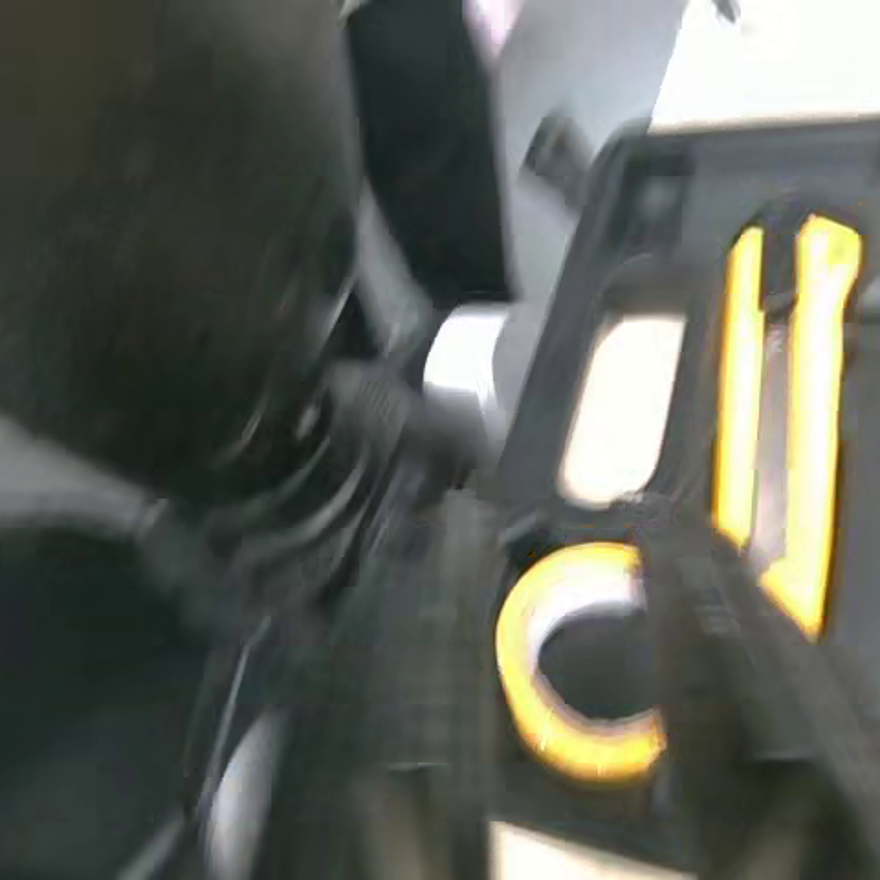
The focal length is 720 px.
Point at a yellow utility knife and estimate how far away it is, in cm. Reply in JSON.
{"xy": [781, 340], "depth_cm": 20.5}
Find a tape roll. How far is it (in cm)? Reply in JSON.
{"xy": [585, 578], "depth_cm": 17.3}
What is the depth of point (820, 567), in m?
0.165
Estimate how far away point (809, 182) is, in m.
0.241
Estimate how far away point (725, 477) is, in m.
0.185
